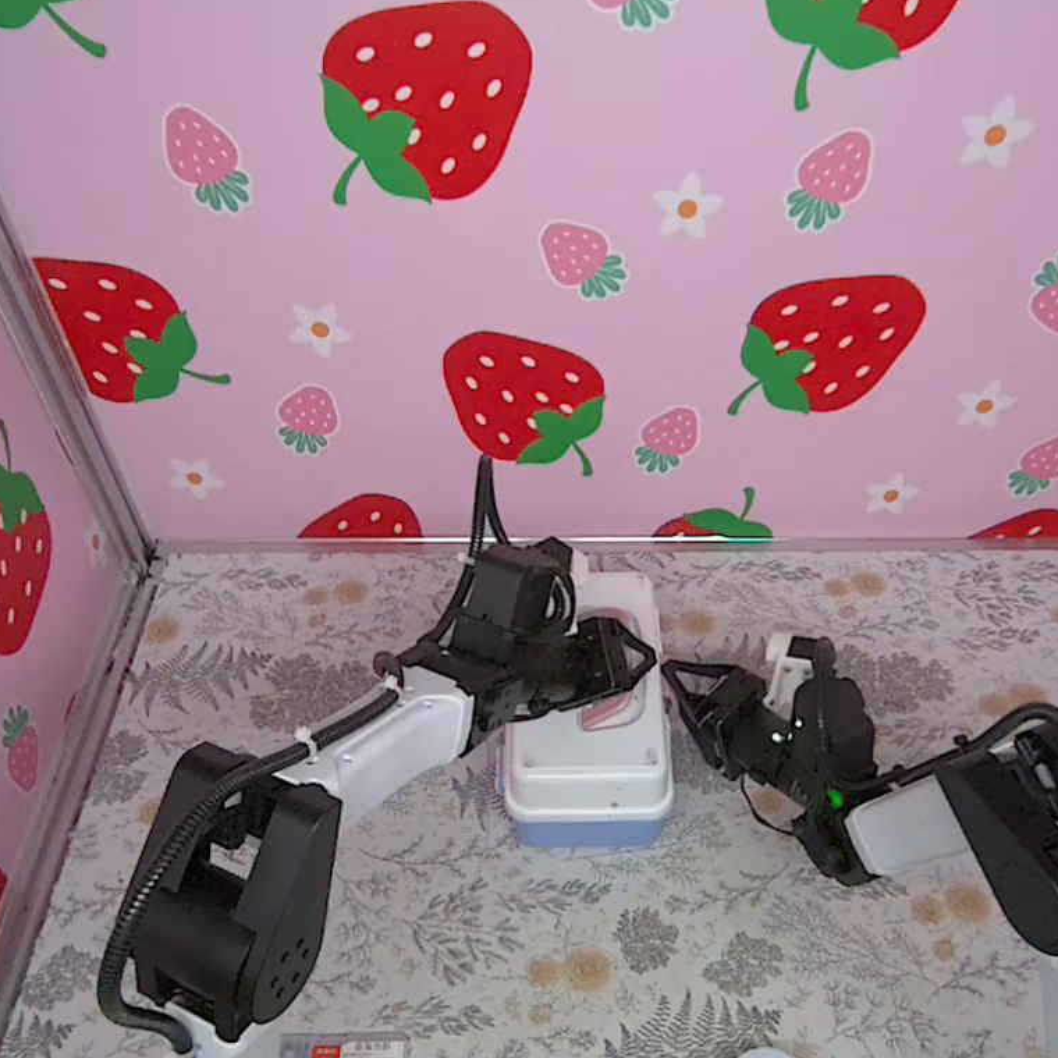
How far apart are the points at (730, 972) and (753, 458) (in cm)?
58.1
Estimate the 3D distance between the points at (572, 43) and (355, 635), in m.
0.63
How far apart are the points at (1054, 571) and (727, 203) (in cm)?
60.8
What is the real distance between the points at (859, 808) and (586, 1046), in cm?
31.2
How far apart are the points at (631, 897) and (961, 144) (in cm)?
74.7
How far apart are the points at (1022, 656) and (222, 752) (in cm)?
91.1
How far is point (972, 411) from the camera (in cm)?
113.5
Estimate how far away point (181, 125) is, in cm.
89.6
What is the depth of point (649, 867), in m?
0.97
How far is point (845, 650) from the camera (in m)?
1.14
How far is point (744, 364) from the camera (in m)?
1.09
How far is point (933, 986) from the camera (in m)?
0.90
